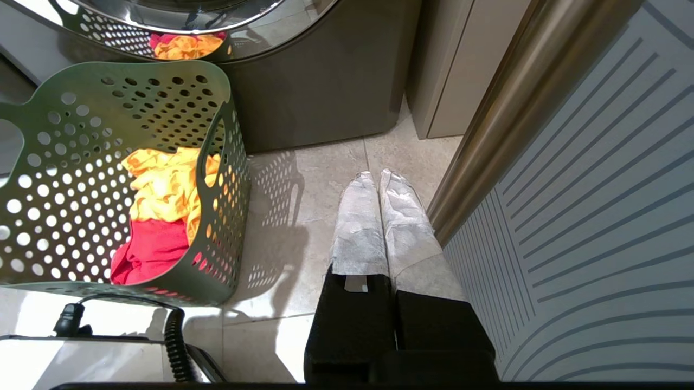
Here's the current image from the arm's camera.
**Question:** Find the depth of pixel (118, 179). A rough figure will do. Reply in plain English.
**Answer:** I'd say 680 mm.

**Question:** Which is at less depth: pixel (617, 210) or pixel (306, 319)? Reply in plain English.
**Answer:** Pixel (617, 210), I think.

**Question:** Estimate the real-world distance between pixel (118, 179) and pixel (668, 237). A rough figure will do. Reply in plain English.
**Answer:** That's roughly 789 mm.

